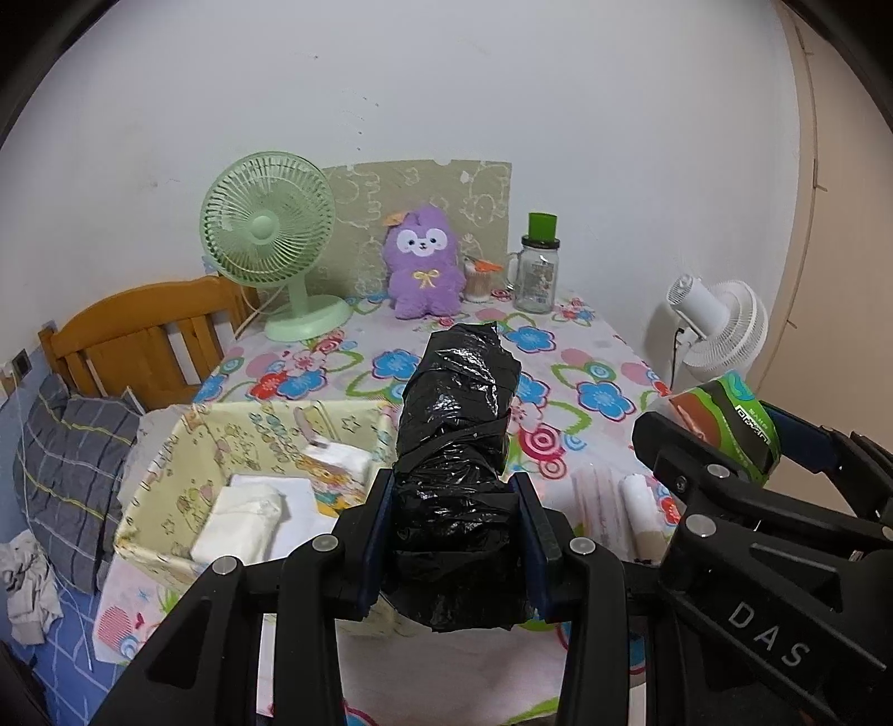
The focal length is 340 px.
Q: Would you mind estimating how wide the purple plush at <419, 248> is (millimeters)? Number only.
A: 124
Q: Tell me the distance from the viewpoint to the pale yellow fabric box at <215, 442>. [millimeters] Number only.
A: 270
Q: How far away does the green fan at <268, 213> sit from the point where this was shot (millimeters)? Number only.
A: 381
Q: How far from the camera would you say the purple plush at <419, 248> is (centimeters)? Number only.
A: 57.1
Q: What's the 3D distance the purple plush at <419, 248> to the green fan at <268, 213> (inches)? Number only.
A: 10.8
